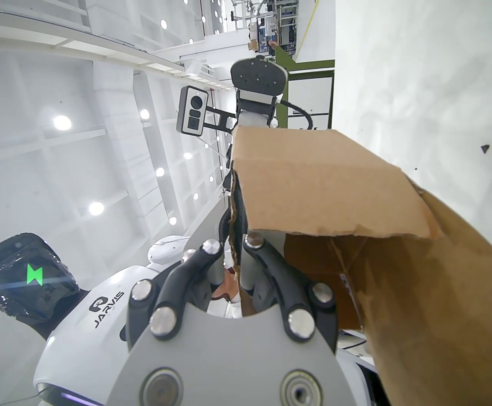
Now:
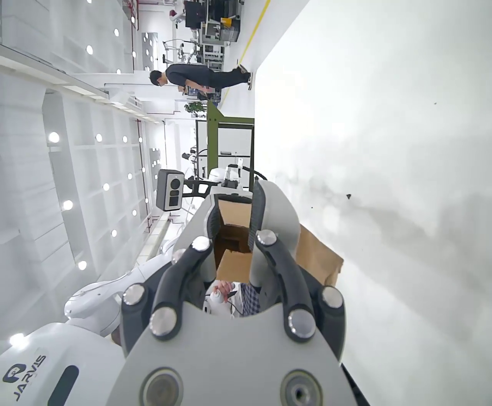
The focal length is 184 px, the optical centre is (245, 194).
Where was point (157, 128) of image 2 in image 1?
[228, 95]
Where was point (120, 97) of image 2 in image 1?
[194, 67]
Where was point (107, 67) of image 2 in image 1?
[180, 38]
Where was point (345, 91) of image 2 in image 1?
out of view
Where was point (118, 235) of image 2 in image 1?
[199, 198]
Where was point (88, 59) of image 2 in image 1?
[164, 33]
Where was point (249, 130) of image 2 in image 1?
[328, 79]
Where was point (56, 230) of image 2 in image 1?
[153, 192]
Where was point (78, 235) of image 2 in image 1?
[169, 195]
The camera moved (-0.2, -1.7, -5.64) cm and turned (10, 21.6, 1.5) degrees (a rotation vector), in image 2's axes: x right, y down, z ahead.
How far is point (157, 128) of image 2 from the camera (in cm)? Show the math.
In image 1: (228, 95)
Lens distortion: small
Without the rotation = (228, 95) rotated by (-10, -21.6, -1.5) degrees = (154, 126)
Parallax in x = 154 - 157 = -3 px, too small to triangulate
Depth ~ 596.6 cm
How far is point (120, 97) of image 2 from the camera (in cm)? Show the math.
In image 1: (194, 67)
Lens distortion: too large to triangulate
Depth ~ 410.4 cm
